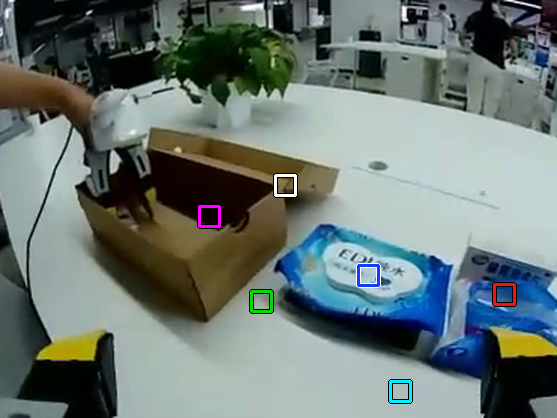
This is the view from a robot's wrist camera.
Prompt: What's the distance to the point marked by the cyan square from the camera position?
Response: 0.234 m

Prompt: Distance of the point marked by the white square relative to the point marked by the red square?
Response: 0.268 m

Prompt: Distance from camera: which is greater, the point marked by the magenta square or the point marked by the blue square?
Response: the point marked by the magenta square

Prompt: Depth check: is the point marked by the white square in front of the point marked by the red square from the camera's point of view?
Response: no

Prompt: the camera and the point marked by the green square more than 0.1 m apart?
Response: yes

